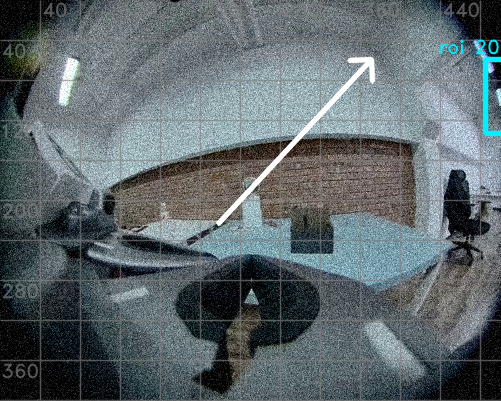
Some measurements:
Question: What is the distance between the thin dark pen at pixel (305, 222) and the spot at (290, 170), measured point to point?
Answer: roughly 64.1 centimetres

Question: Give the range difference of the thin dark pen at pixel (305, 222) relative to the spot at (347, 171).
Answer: roughly -43.0 centimetres

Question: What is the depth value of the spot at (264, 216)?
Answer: roughly 100.7 centimetres

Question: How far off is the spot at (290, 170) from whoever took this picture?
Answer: roughly 93.9 centimetres

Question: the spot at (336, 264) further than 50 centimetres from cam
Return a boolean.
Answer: false

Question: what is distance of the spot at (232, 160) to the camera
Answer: roughly 103.9 centimetres

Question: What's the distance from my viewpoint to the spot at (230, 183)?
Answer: roughly 105.7 centimetres

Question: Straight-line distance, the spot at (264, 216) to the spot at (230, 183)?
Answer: roughly 42.0 centimetres

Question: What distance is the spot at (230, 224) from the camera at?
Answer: roughly 89.4 centimetres

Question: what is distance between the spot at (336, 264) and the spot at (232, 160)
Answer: roughly 102.7 centimetres

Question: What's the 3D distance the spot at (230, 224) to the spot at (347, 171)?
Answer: roughly 106.8 centimetres

